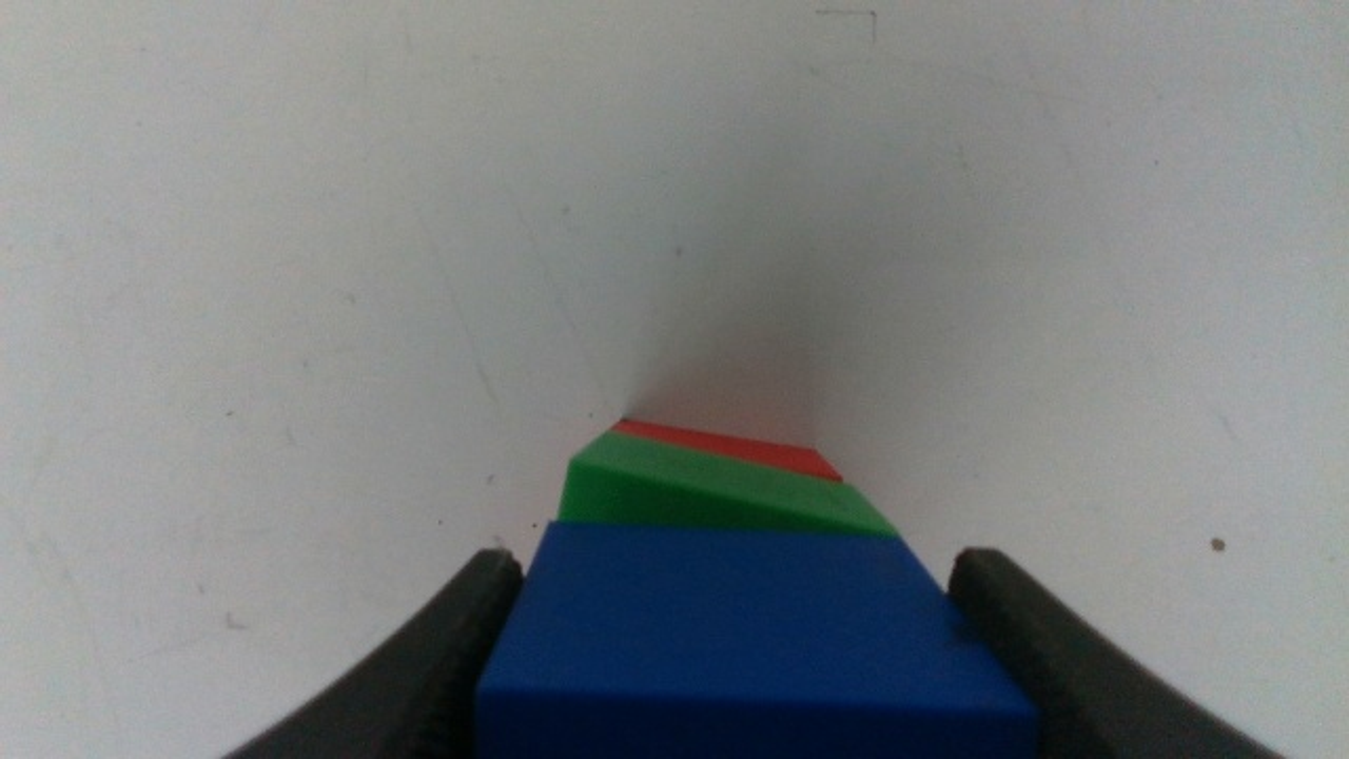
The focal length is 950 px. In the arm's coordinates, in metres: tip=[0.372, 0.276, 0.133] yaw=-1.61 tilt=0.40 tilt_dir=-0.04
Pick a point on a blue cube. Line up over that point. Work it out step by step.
Blue cube: at (753, 646)
Spot straight below the gripper: (719, 641)
Gap right in the picture: about 0.003 m
Gap up in the picture: about 0.003 m
Picture right, in the arm's axes = (cos(yaw), sin(yaw)) = (cos(-1.61), sin(-1.61)) = (-0.039, -0.999)
Picture up, in the arm's axes = (-sin(yaw), cos(yaw)) = (0.999, -0.039)
Move = gap right * picture right + gap up * picture up = 0.003 * (-0.039, -0.999) + 0.003 * (0.999, -0.039) = (0.003, -0.003) m
New position = tip + move = (0.372, 0.276) + (0.003, -0.003) = (0.375, 0.273) m
Length of the move = sqrt(0.003^2 + (-0.003)^2) = 0.004 m
Lined up already (within 0.02 m)? 0.004 < 0.02, so yes
